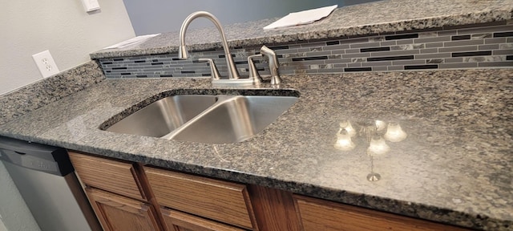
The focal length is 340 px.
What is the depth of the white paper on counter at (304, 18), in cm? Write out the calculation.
Endpoints: (264, 26), (329, 14)
Real size ≈ 24.4 cm
Apparent size = √((329 − 264)² + (26 − 14)²) = 66 px
Depth = focal length × real size ÷ apparent size = 340 × 24.4 ÷ 66 = 125.7 cm
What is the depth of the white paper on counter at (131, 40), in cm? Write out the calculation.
Endpoints: (103, 49), (160, 33)
Real size ≈ 30.6 cm
Apparent size = √((160 − 103)² + (49 − 33)²) = 59 px
Depth = focal length × real size ÷ apparent size = 340 × 30.6 ÷ 59 = 176.3 cm
